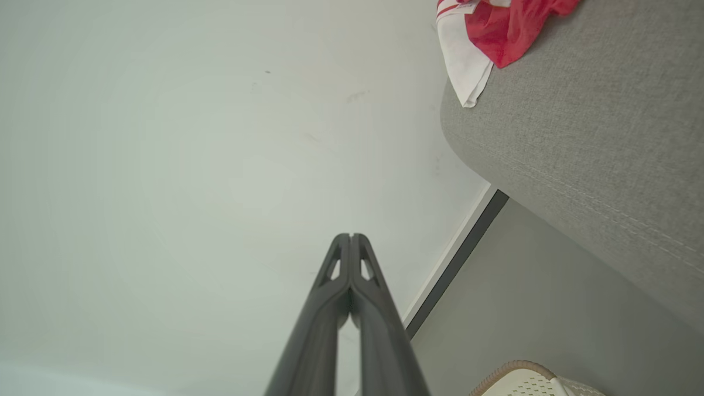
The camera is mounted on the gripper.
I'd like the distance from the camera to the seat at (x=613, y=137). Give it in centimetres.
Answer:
17.0 centimetres.
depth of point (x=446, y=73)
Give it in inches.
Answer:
22.3 inches.
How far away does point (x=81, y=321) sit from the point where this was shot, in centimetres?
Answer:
70.7 centimetres.
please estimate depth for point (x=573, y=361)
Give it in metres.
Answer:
0.433 metres.
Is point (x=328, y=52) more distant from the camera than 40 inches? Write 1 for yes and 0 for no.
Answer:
0
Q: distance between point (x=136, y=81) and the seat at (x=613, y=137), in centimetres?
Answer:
67.4 centimetres.
